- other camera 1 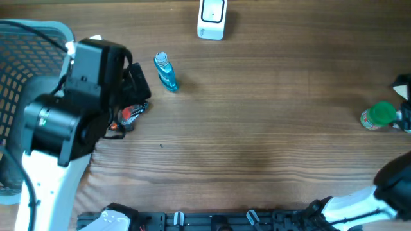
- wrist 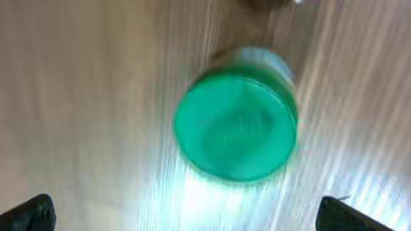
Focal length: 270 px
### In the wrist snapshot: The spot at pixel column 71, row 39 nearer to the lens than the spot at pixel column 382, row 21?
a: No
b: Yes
a

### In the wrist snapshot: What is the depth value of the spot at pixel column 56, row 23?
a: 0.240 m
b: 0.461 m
a

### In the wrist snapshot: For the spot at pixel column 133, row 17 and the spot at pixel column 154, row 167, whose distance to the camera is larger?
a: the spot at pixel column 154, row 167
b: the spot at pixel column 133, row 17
a

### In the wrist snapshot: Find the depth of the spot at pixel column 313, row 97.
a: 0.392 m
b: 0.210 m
b

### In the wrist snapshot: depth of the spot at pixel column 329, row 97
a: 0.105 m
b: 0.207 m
b

